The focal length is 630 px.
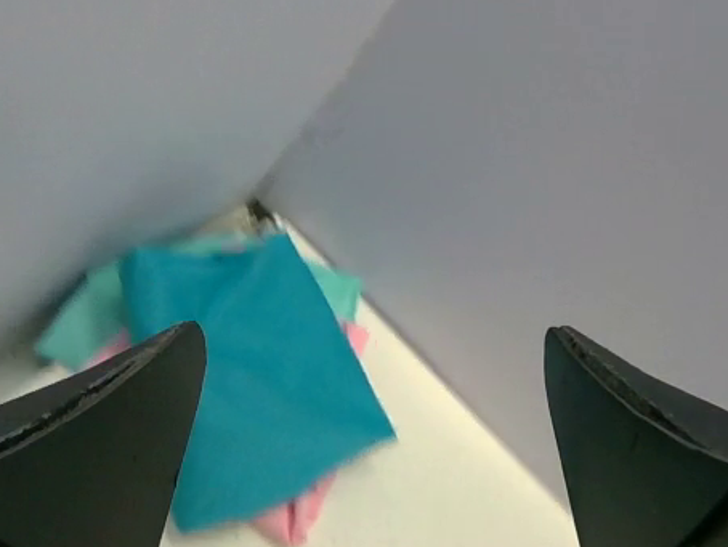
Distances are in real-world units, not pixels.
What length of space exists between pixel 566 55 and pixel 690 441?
49.0 centimetres

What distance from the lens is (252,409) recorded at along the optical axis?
501mm

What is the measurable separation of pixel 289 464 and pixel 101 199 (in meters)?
0.242

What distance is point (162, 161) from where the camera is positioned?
472 mm

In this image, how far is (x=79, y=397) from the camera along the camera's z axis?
99 millimetres

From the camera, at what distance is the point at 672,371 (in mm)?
581

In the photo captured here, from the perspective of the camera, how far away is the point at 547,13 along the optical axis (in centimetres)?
50.1

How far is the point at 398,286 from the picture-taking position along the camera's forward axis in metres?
0.706

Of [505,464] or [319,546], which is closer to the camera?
[319,546]

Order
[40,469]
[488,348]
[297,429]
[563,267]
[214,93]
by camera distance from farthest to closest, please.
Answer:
[488,348], [563,267], [297,429], [214,93], [40,469]

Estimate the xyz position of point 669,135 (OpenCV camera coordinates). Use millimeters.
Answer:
(247, -111, 493)

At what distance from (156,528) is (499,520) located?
0.609 metres

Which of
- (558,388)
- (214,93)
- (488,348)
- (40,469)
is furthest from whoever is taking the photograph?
(488,348)

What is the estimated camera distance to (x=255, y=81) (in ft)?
1.579

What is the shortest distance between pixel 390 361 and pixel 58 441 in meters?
0.631

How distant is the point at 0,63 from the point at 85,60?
1.83 inches

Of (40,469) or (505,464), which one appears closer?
(40,469)

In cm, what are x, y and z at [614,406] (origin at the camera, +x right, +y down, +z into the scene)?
(4.1, 2.2, 10.1)

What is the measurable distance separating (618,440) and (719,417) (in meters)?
0.017

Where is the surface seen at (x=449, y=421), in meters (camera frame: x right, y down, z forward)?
(0.097, 0.165, 0.707)

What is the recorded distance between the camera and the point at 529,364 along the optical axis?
2.178 ft

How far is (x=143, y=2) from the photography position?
0.310 meters

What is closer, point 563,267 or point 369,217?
point 563,267
